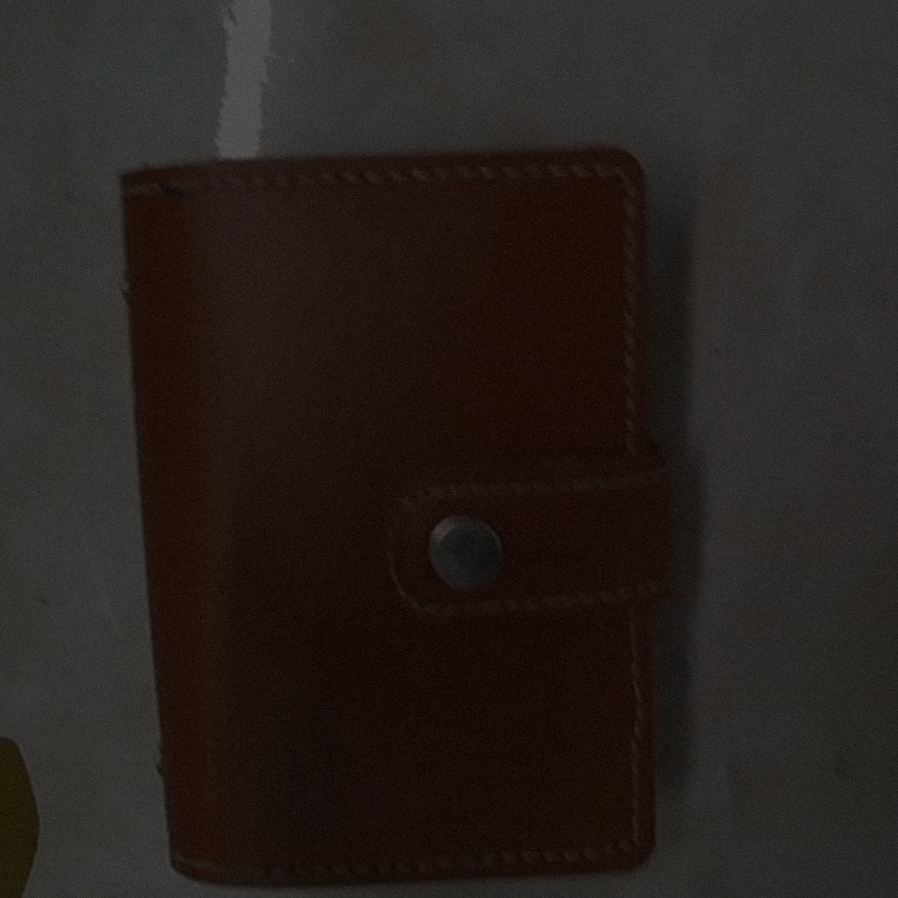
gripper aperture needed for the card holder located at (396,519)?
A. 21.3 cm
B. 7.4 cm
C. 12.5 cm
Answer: B. 7.4 cm
